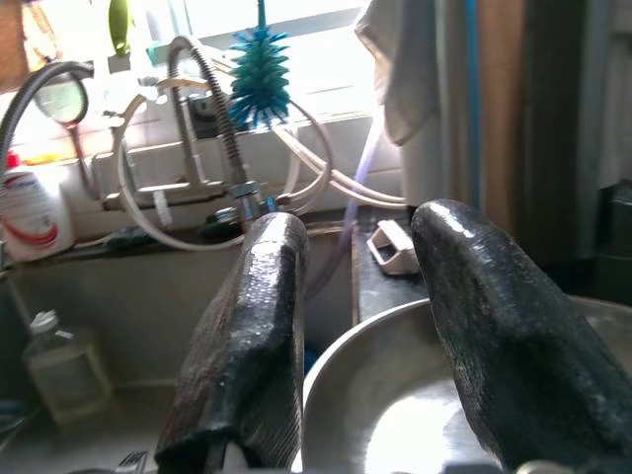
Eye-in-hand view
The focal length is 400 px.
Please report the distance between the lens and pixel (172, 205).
52.4 cm
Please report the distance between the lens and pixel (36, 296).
58.4 cm
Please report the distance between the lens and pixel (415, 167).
38.0 cm
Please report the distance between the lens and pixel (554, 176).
26.3 cm
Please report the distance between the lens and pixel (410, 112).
35.6 cm
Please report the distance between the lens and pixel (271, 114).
34.9 cm
